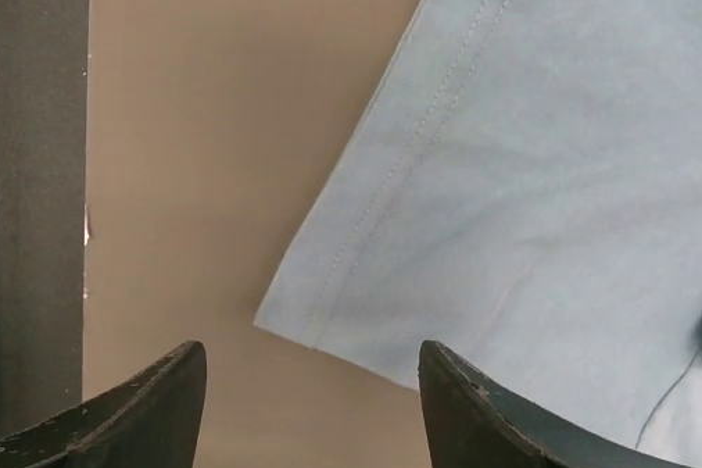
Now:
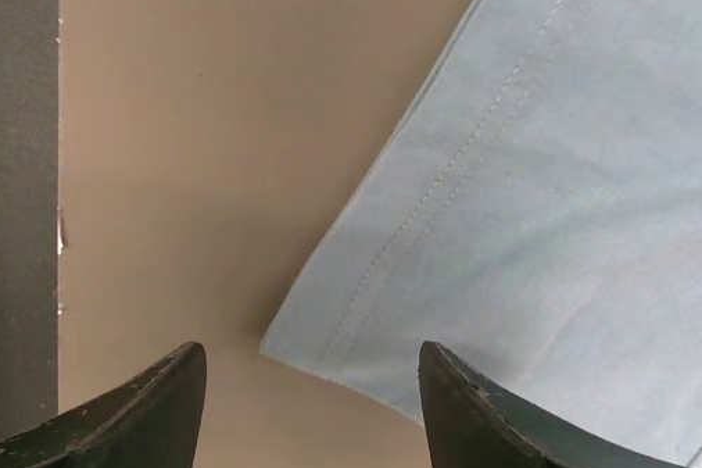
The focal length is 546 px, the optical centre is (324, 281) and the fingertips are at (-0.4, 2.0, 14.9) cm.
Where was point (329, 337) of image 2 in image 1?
[311, 309]
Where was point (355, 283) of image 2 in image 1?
[331, 262]
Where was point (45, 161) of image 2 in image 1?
[73, 173]
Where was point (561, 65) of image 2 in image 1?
[482, 74]
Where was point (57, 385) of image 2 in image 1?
[81, 369]
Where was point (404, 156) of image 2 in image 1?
[363, 151]
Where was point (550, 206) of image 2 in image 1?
[487, 189]
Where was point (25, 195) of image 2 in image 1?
[56, 201]
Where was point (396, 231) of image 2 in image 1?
[361, 215]
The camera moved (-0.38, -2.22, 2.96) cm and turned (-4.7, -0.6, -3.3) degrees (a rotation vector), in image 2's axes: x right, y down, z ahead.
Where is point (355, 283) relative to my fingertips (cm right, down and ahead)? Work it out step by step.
In image 1: (331, 262)
Lens distortion: small
Without the rotation = (331, 262) rotated by (4.7, 0.6, 3.3) degrees = (339, 218)
Disparity in y = 218 - 283 = -65 px
Pixels from centre = 218 - 281 = -63 px
Depth = (focal length * move down - pixels from centre * move ahead) / disparity = (546 * (-2.22) - (-63) * 2.96) / (-65) = (-1212.12 - (-186.48)) / (-65) = -1025.64 / (-65) = 15.8 cm
Right of the camera = (x - centre x) * depth / focal length = (355 - 324) * 15.8 / 546 = 0.9 cm
Down from the camera = (y - centre y) * depth / focal length = (283 - 281) * 15.8 / 546 = 0.1 cm
From the fingertips = (right, down, depth) - fingertips = (0.9, 0.1, 15.8) - (-0.4, 2.0, 14.9) = (1.3, -1.9, 0.9) cm
Between the fingers? no
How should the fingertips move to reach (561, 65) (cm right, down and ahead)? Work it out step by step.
In image 1: (482, 74)
Lens distortion: small
Without the rotation = (482, 74) rotated by (4.7, 0.6, 3.3) degrees = (507, 30)
Disparity in x = 507 - 561 = -54 px
Pixels from centre = 507 - 324 = 183 px
Depth = (focal length * move right - pixels from centre * move ahead) / disparity = (546 * (-0.38) - 183 * 2.96) / (-54) = (-207.48 - 541.68) / (-54) = -749.16 / (-54) = 13.9 cm
Right of the camera = (x - centre x) * depth / focal length = (561 - 324) * 13.9 / 546 = 6.0 cm
Down from the camera = (y - centre y) * depth / focal length = (65 - 281) * 13.9 / 546 = -5.5 cm
From the fingertips = (right, down, depth) - fingertips = (6.0, -5.5, 13.9) - (-0.4, 2.0, 14.9) = (6.4, -7.5, -1.0) cm
Between the fingers? no
